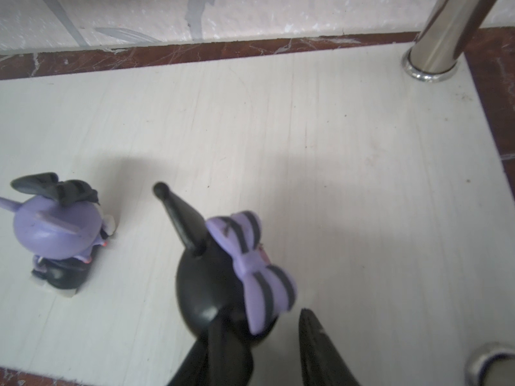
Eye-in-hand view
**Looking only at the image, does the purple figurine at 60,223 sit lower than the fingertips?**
No.

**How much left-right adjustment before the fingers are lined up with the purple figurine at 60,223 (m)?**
Left 0.092 m.

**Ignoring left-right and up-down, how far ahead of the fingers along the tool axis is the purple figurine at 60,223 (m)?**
Approx. 0.020 m.

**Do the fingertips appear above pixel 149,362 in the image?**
Yes.

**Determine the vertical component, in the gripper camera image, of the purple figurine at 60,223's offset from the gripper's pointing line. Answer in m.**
Up 0.033 m.

